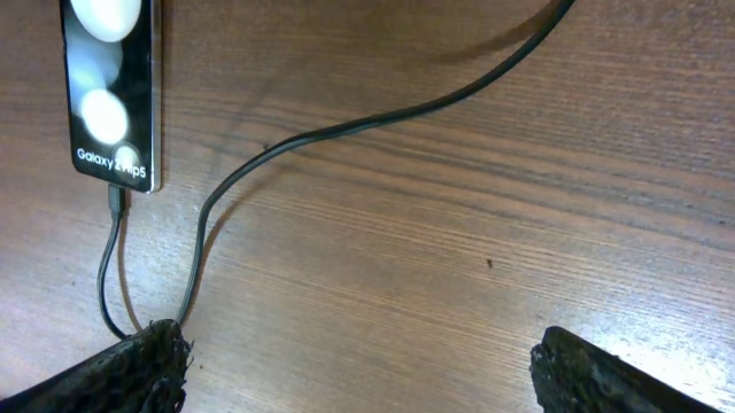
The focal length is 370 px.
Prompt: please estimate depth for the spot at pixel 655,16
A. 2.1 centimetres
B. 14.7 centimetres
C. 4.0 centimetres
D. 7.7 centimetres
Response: B

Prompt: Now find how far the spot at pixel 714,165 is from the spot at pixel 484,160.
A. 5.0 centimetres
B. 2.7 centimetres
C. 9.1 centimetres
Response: C

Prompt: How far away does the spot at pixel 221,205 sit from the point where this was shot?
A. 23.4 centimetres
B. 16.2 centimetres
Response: A

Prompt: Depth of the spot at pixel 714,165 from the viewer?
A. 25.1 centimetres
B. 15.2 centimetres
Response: B

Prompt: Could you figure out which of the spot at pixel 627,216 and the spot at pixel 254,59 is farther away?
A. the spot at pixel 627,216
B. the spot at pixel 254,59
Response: B

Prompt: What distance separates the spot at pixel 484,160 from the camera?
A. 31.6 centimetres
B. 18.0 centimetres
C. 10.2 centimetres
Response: B

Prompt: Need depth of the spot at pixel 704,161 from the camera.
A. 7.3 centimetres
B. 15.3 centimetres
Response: B

